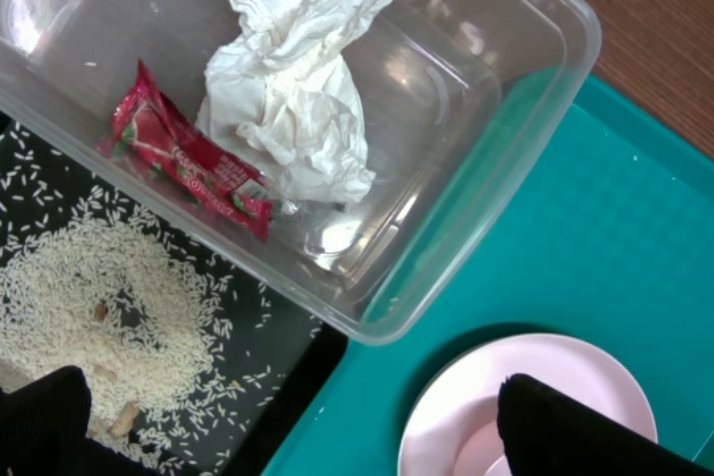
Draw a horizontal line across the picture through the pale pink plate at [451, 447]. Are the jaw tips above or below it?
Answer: above
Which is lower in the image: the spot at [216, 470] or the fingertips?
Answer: the spot at [216, 470]
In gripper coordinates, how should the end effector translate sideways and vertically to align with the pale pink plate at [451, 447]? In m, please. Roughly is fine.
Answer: right: 0.11 metres; down: 0.20 metres
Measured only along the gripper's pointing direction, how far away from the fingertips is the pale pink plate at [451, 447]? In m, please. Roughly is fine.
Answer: 0.14 metres
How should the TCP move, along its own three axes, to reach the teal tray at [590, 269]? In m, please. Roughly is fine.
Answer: right: 0.21 metres; down: 0.08 metres; forward: 0.20 metres
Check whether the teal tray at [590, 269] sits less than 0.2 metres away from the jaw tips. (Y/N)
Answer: N
